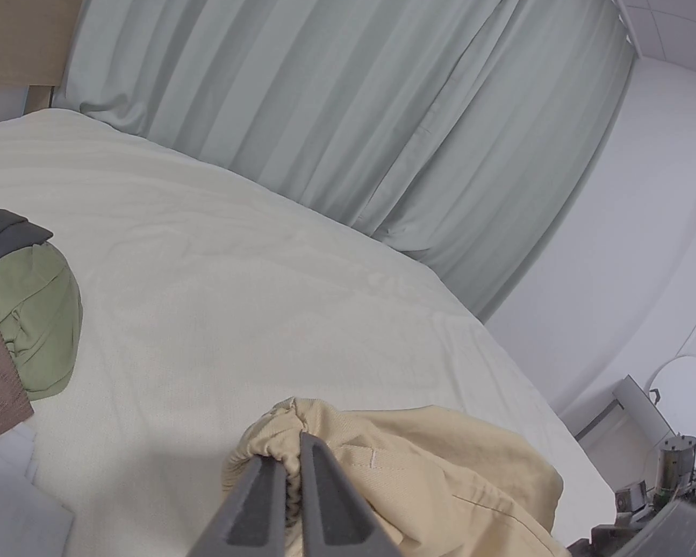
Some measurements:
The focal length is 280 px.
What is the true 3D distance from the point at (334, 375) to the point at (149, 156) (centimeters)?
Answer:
77.9 cm.
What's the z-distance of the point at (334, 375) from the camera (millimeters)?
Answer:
344 mm.
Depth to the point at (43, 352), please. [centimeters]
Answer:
12.0 cm.
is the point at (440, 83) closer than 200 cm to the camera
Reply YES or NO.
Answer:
YES.
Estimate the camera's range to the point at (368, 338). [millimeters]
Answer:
484 mm.
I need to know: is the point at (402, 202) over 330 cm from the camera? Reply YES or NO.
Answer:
NO.
